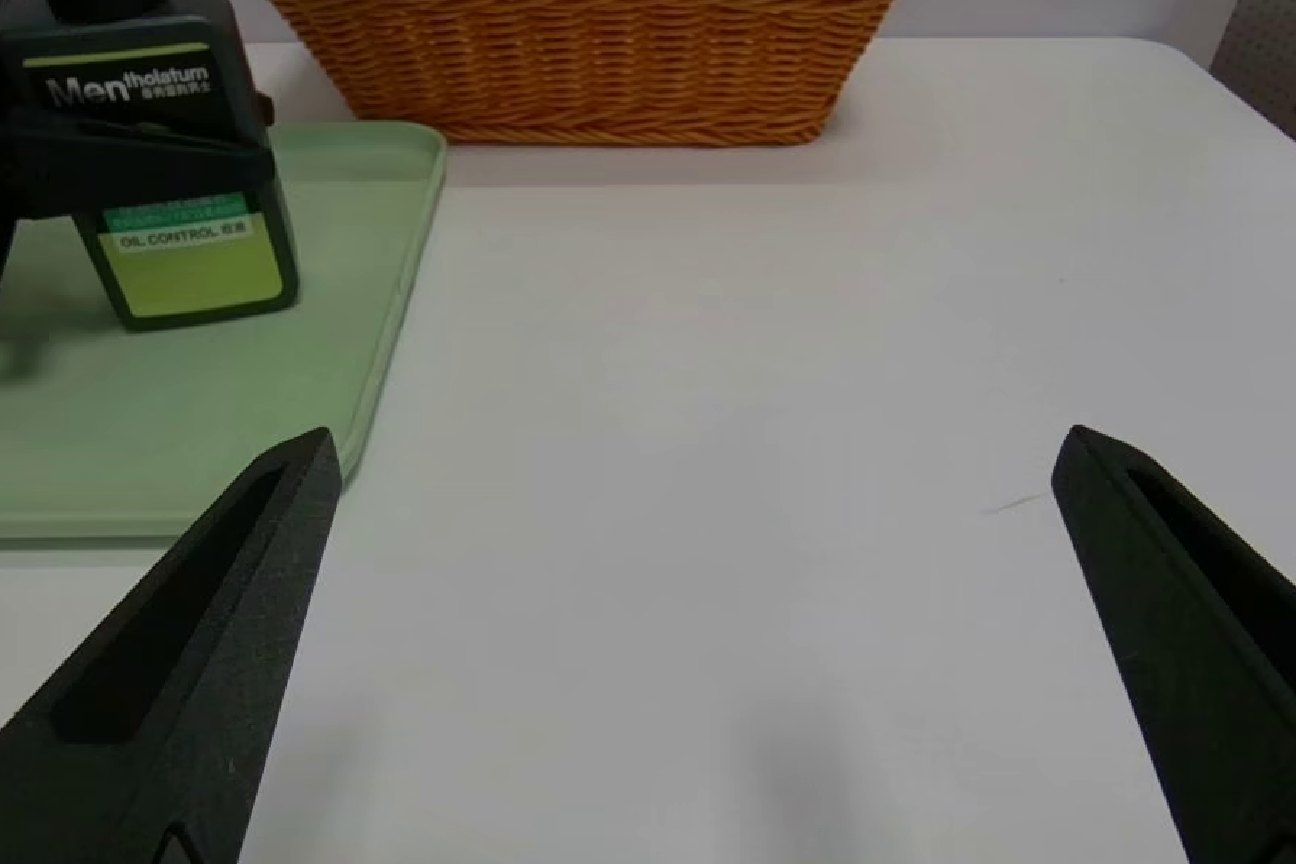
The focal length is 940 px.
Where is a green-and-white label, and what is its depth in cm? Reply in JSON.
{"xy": [190, 222], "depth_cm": 31.1}
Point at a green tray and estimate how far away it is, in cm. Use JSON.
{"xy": [3, 421], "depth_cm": 29.5}
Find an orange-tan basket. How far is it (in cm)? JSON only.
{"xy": [498, 55], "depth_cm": 40.6}
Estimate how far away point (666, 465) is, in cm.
28.0
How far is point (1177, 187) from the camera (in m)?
0.412
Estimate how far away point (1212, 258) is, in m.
0.367
